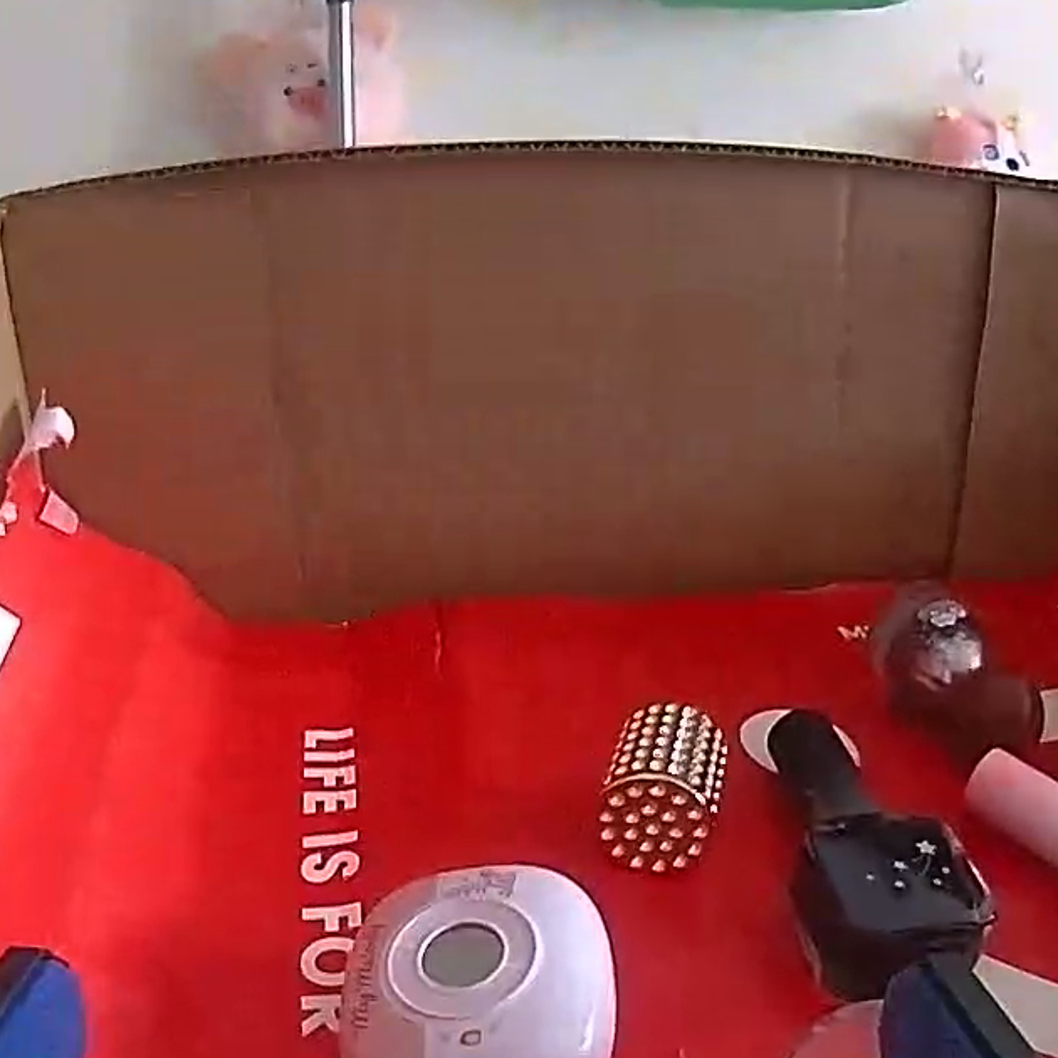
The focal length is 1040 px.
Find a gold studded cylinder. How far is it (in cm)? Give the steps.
Pixel: (667, 773)
Opposite edges: (641, 871), (686, 704)
Size in the image = sqrt((686 - 641)^2 + (871 - 704)^2) = 173 px
True size ≈ 3.8 cm
Depth = focal length * true size / size in the image = 1040 * 3.8 / 173 = 22.8 cm
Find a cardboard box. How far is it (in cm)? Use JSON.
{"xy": [378, 378], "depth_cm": 27.2}
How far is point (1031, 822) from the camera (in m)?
0.209
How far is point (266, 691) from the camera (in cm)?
27.7
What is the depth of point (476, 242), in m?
0.255
